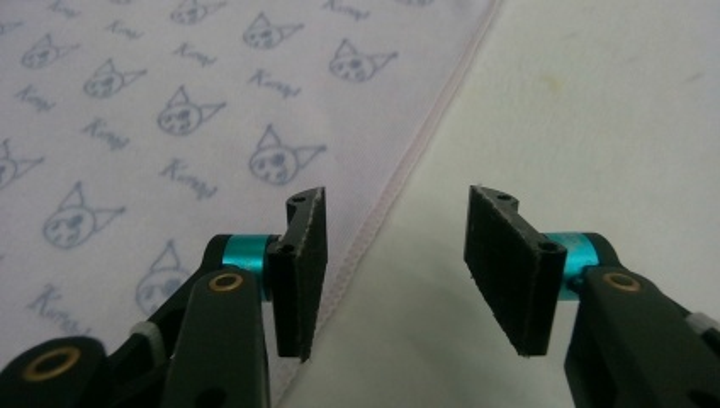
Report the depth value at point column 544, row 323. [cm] Estimated at 7.0 cm.
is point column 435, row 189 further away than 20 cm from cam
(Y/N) N.
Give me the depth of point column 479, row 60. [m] 0.165 m.
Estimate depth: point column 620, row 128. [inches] Point column 620, row 128 sits about 5.5 in away.
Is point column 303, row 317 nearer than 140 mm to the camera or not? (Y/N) Y.
